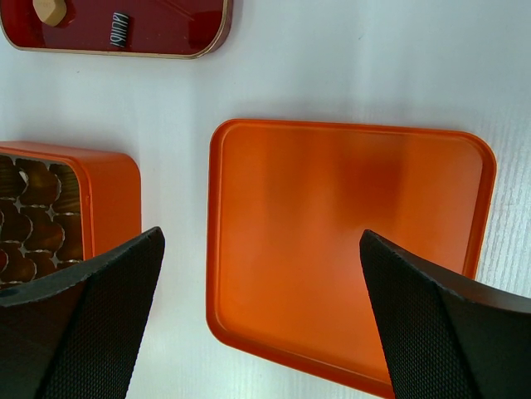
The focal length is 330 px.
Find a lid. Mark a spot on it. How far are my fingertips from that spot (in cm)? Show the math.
Where the fingertips would meet: at (260, 238), depth ≈ 14.9 cm
Lid: at (299, 187), depth ≈ 23.3 cm
Ahead = object depth − fingertip depth = 23.3 − 14.9 = 8.4 cm
Right of the fingertips ≈ 2.6 cm
Down from the fingertips ≈ -2.6 cm
Distance = √(ahead² + right² + down²) = √(8.4² + 2.6² + (-2.6)²) = 9.2 cm
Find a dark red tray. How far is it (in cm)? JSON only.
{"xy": [167, 28], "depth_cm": 25.1}
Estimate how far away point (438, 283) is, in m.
0.088
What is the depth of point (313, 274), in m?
0.240
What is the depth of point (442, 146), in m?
0.194
